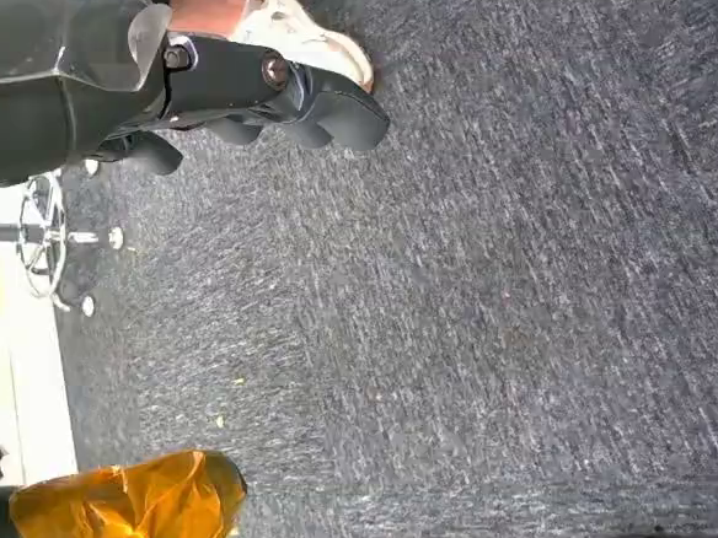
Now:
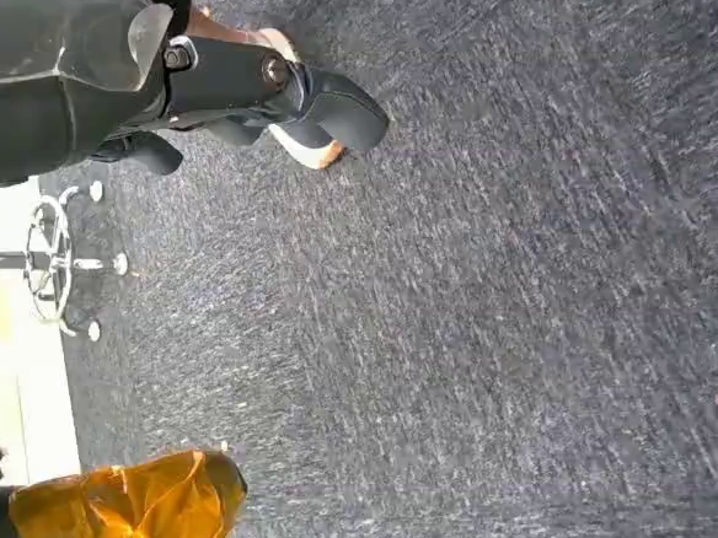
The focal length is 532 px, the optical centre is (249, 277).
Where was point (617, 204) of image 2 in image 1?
[633, 179]
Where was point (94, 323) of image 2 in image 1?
[88, 298]
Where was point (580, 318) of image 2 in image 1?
[590, 296]
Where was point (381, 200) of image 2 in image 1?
[387, 174]
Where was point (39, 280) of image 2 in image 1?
[33, 254]
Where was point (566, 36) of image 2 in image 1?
[586, 3]
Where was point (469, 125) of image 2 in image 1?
[480, 97]
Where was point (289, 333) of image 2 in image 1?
[288, 309]
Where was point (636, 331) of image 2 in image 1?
[647, 308]
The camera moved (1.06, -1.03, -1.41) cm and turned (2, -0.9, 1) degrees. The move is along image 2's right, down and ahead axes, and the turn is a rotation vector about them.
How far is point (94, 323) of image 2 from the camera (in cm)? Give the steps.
Same point in image 1: (88, 298)
Lens distortion: small
Without the rotation = (88, 298) rotated by (-2, 0.9, -1) degrees = (97, 319)
Disparity in y = 319 − 323 = -4 px, too small to triangulate
Depth by eye ≈ 118.0 cm
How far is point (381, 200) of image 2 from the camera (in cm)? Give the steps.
Same point in image 1: (387, 174)
Lens distortion: small
Without the rotation = (387, 174) rotated by (-2, 0.9, -1) degrees = (393, 190)
Disparity in x = 393 − 381 = 12 px
Pixels from centre = 393 − 249 = 144 px
Depth = (focal length × move right − pixels from centre × move ahead) ÷ disparity = (532 × 1.06 − 144 × (-1.41)) ÷ 12 = (563.92 − (-203.04)) ÷ 12 = 766.96 ÷ 12 = 63.9 cm
